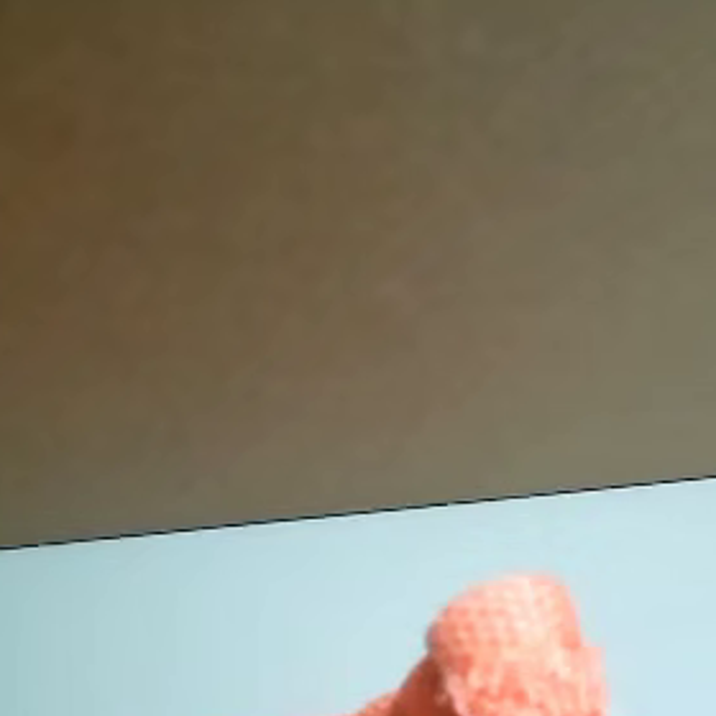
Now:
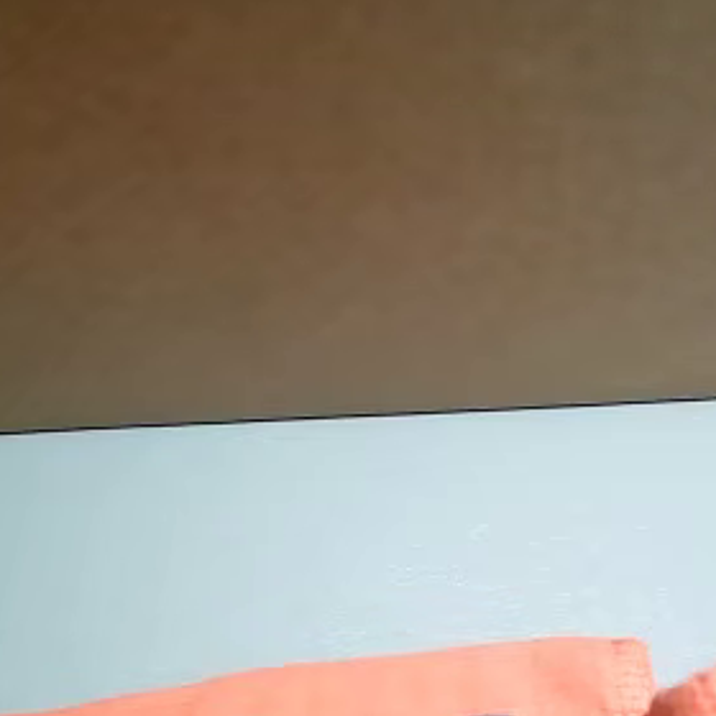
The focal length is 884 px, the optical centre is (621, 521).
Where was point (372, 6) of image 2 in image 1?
[265, 254]
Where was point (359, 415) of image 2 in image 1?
[281, 521]
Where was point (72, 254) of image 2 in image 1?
[45, 423]
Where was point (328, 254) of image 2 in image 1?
[246, 410]
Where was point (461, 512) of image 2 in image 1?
[365, 598]
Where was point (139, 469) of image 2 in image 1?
[98, 576]
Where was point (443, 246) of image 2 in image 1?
[337, 398]
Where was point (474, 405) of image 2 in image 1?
[377, 508]
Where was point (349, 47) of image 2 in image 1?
[250, 279]
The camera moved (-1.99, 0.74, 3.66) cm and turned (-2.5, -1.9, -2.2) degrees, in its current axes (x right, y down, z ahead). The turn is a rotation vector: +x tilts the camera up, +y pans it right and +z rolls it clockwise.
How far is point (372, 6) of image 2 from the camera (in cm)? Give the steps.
Match in image 1: (265, 254)
Lens distortion: small
With the camera's turn undone = (265, 254) rotated by (2.5, 1.9, 2.2) degrees = (305, 202)
Disparity in y = 202 - 6 = 196 px
Pixels from centre = 202 - 521 = -319 px
Depth = (focal length · move down - pixels from centre · move ahead) / disparity = (884 · 0.74 - (-319) · 3.66) / 196 = (654.16 - (-1167.54)) / 196 = 1821.7 / 196 = 9.3 cm
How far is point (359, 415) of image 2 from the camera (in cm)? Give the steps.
Match in image 1: (281, 521)
Lens distortion: small
With the camera's turn undone = (281, 521) rotated by (2.5, 1.9, 2.2) degrees = (315, 470)
Disparity in y = 470 - 415 = 55 px
Pixels from centre = 470 - 521 = -51 px
Depth = (focal length · move down - pixels from centre · move ahead) / disparity = (884 · 0.74 - (-51) · 3.66) / 55 = (654.16 - (-186.66)) / 55 = 840.82 / 55 = 15.3 cm
